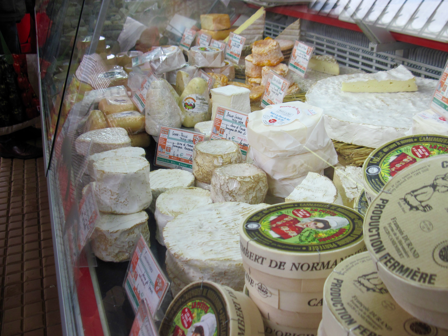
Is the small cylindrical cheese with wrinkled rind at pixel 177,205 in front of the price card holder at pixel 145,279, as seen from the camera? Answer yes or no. no
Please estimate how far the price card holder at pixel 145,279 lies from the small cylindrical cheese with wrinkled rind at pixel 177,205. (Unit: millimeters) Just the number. 130
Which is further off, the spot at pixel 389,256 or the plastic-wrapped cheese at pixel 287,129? plastic-wrapped cheese at pixel 287,129
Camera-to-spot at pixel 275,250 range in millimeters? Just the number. 356
